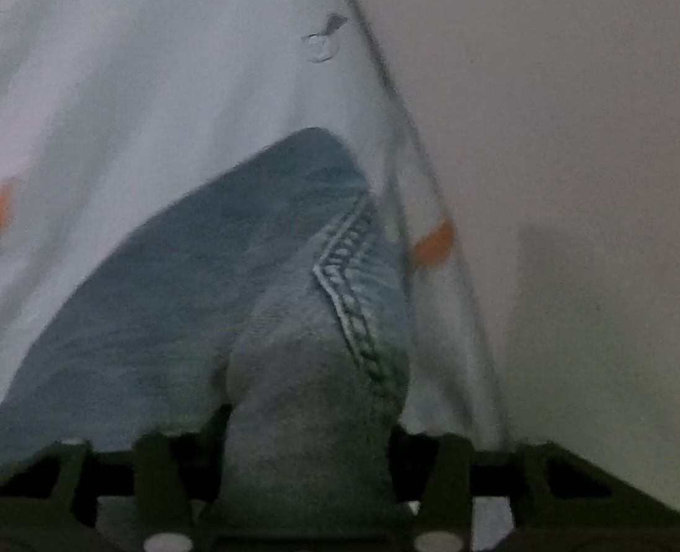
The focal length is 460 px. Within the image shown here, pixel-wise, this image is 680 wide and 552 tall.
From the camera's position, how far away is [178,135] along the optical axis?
0.30 meters

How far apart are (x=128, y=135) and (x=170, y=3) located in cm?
10.5

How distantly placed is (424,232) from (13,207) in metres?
0.32

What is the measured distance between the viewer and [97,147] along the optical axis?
291 millimetres

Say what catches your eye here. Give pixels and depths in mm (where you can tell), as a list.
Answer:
- wall (606,116)
- white carrot-print sheet (62,74): 269 mm

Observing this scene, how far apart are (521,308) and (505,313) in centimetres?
2.3

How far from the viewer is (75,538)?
48 millimetres

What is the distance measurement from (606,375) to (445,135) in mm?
187

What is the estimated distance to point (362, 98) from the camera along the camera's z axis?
32.6cm

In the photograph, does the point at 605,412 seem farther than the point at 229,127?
No

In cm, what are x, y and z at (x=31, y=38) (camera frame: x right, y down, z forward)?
(-23.2, -18.8, 26.0)

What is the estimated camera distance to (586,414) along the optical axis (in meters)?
0.28

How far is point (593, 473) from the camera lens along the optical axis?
7.4 cm

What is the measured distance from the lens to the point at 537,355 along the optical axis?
0.32 meters

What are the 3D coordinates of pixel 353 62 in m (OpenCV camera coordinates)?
(0.011, -0.159, 0.317)

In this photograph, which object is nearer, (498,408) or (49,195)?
(49,195)

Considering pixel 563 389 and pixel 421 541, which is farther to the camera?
pixel 563 389

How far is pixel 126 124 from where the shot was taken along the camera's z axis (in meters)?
0.29
